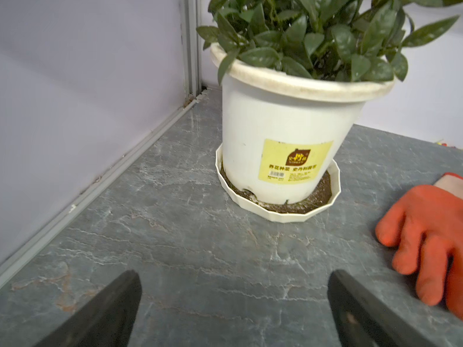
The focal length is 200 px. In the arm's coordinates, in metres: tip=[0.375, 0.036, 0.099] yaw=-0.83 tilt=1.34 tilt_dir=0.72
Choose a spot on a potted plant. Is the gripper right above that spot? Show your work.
Potted plant: at (307, 57)
Spot straight below the gripper: (220, 332)
Error right in the image ≈ 0.048 m
Error up in the image ≈ 0.113 m
Image right, in the arm's axes = (cos(yaw), sin(yaw)) = (cos(-0.83), sin(-0.83)) = (0.675, -0.738)
Image up, in the arm's axes = (-sin(yaw), cos(yaw)) = (0.738, 0.675)
Move = error right × image right + error up × image up = 0.048 × (0.675, -0.738) + 0.113 × (0.738, 0.675) = (0.116, 0.041) m
New position = tip + move = (0.375, 0.036) + (0.116, 0.041) = (0.491, 0.077) m
Length of the move = √(0.116² + 0.041²) = 0.123 m
Lined up (within 0.02 m)? 0.123 ≥ 0.02, so no
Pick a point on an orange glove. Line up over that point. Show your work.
Orange glove: at (431, 216)
Spot straight below the gripper: (220, 332)
Error right in the image ≈ 0.233 m
Error up in the image ≈ 0.098 m
Image right, in the arm's axes = (cos(yaw), sin(yaw)) = (cos(-0.83), sin(-0.83)) = (0.675, -0.738)
Image up, in the arm's axes = (-sin(yaw), cos(yaw)) = (0.738, 0.675)
Move = error right × image right + error up × image up = 0.233 × (0.675, -0.738) + 0.098 × (0.738, 0.675) = (0.230, -0.106) m
New position = tip + move = (0.375, 0.036) + (0.230, -0.106) = (0.605, -0.070) m
Length of the move = √(0.230² + (-0.106)²) = 0.253 m
Lined up already (within 0.02 m)? 0.253 ≥ 0.02, so no
